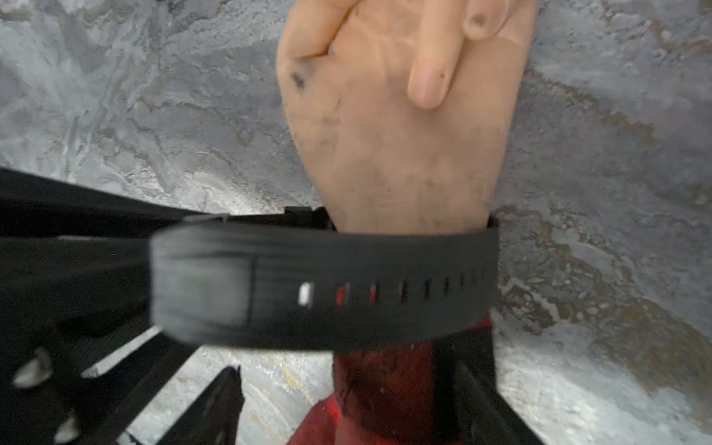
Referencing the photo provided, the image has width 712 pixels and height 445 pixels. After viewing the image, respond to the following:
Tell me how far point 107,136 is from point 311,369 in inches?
10.10

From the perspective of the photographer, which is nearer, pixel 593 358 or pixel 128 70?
pixel 593 358

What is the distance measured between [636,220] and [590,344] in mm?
48

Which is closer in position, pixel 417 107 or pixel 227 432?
pixel 227 432

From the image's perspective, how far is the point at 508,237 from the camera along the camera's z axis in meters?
0.139

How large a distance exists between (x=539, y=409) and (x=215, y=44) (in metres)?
0.264

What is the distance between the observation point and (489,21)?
0.324 ft

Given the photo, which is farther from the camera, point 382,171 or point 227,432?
point 382,171

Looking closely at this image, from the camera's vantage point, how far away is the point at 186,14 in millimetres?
219

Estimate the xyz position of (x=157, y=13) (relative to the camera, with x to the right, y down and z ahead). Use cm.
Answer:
(-15.4, -15.1, 23.2)

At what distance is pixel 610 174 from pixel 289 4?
0.182 metres

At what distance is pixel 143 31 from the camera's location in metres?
0.240

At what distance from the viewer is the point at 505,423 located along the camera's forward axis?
0.236 ft

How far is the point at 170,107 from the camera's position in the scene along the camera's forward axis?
0.752 ft

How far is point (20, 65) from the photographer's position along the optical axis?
1.119 feet

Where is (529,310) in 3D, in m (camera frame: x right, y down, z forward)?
(0.074, 0.035, 0.138)

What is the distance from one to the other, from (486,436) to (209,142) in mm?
214

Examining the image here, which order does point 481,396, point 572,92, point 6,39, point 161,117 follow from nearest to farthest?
1. point 481,396
2. point 572,92
3. point 161,117
4. point 6,39

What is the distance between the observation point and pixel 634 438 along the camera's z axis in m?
0.125

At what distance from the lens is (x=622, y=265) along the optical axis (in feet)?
0.405

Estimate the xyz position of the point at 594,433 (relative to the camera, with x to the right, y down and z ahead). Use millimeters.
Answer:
(94, 77, 130)

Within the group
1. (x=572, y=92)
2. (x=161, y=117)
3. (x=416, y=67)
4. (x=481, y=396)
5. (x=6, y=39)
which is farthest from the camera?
(x=6, y=39)

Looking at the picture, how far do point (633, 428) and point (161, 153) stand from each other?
0.303m
